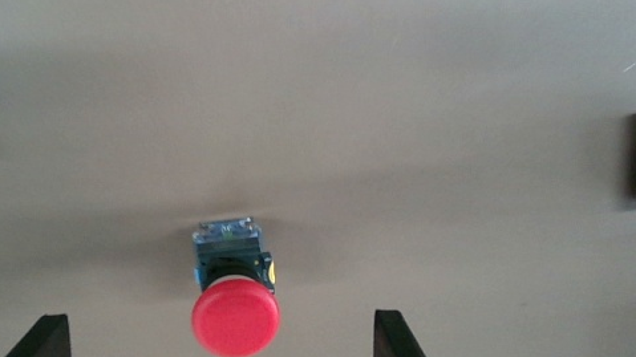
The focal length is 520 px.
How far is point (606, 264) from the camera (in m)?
0.328
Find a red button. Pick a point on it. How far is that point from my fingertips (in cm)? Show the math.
Where the fingertips would meet: pixel (225, 325), depth ≈ 16.4 cm
Red button: pixel (237, 311), depth ≈ 22.3 cm
Ahead = object depth - fingertip depth = 22.3 - 16.4 = 5.9 cm
Right of the fingertips ≈ 0.1 cm
Down from the fingertips ≈ 1.6 cm
Distance = sqrt(ahead^2 + right^2 + down^2) = sqrt(5.9^2 + 0.1^2 + 1.6^2) = 6.1 cm
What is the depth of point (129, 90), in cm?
26.6
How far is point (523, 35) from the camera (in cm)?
28.2
